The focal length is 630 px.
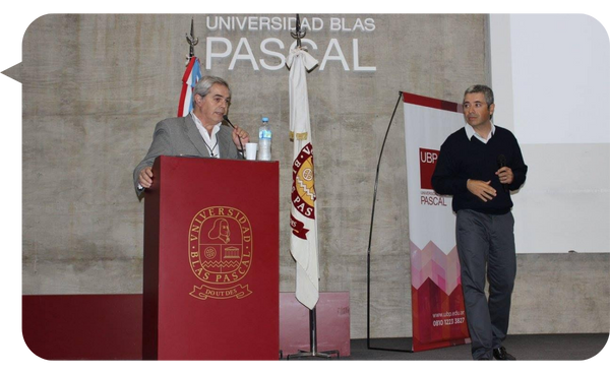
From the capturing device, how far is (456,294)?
5.03 metres

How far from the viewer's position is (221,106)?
337 cm

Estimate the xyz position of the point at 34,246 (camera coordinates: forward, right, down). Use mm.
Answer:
(5422, -2334, 512)

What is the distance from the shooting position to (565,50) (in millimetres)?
5336

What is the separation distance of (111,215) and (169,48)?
1576mm

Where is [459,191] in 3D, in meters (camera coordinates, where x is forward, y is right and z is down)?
(3.98, 0.97, 0.03)

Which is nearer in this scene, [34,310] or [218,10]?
[34,310]

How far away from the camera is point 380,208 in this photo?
561 cm

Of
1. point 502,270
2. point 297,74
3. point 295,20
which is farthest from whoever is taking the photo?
point 295,20

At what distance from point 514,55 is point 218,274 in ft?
12.4

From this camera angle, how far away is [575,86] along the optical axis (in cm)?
530

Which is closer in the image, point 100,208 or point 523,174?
point 523,174

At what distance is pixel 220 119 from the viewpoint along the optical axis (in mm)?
3395

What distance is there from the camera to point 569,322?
557cm

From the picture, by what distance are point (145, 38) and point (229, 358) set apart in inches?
150

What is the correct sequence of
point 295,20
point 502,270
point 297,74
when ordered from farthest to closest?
point 295,20
point 297,74
point 502,270

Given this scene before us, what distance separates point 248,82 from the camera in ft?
18.6

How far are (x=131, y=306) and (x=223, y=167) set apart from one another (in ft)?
7.50

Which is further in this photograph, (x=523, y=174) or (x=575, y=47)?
(x=575, y=47)

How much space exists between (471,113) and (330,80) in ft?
6.12

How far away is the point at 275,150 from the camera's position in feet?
18.3

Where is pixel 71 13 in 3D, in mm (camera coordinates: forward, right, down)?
(5625, -2085, -1549)

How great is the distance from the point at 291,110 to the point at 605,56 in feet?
8.89
